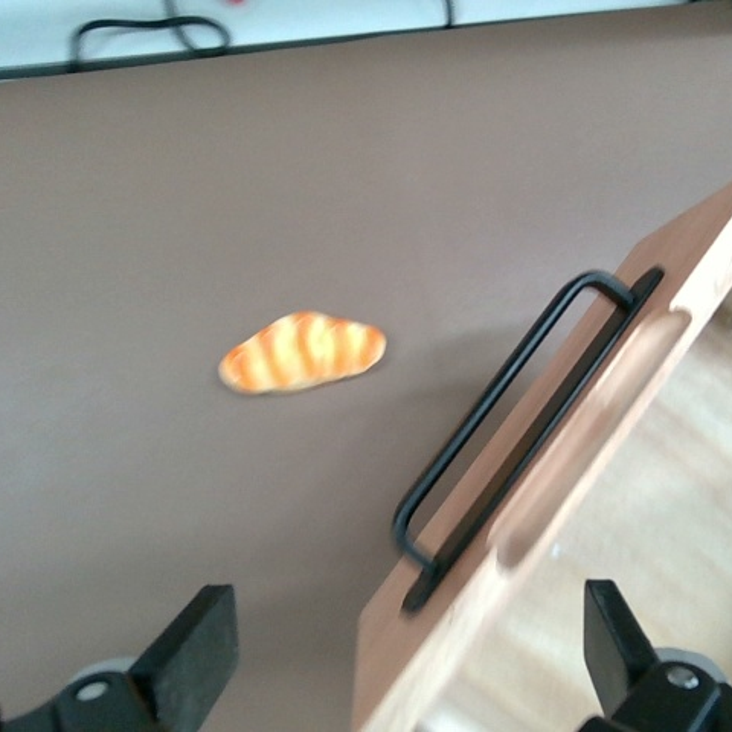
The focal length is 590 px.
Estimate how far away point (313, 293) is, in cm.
52.0
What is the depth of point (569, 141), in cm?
56.4
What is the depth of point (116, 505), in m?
0.489
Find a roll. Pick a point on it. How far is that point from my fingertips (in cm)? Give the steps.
Where the fingertips would meet: pixel (405, 564), depth ≈ 16.3 cm
Roll: pixel (302, 351), depth ≈ 48.7 cm
Ahead = object depth − fingertip depth = 48.7 − 16.3 = 32.4 cm
Right of the fingertips ≈ -10.9 cm
Down from the fingertips ≈ -7.1 cm
Straight-line distance = √(ahead² + right² + down²) = √(32.4² + (-10.9)² + (-7.1)²) = 34.9 cm
